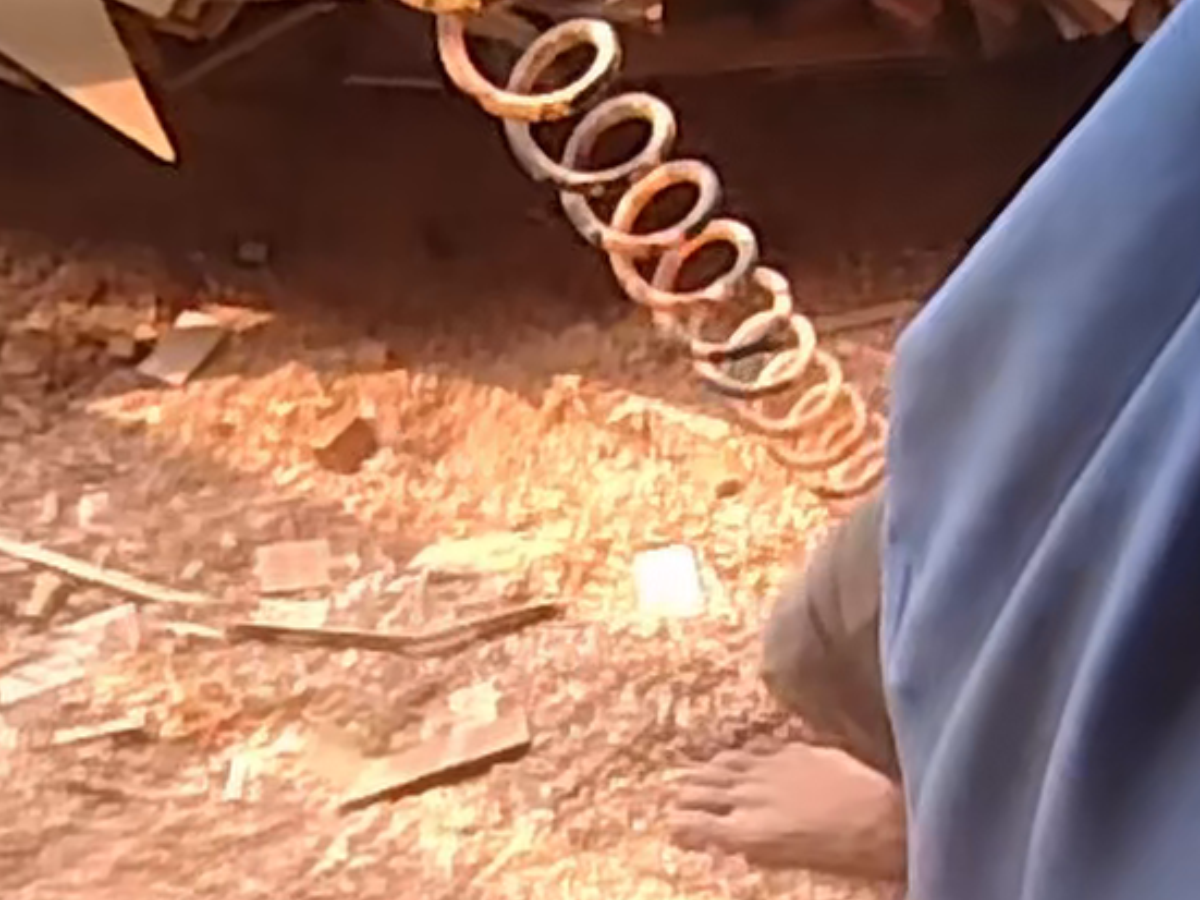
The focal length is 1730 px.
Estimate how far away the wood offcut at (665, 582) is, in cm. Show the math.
Opposite edges: (633, 583), (704, 583)
Real span ≈ 5.7 cm
Span in pixels = 704 − 633 = 71 px
Depth = focal length × real span / span in pixels = 1730 × 5.7 / 71 = 138.9 cm
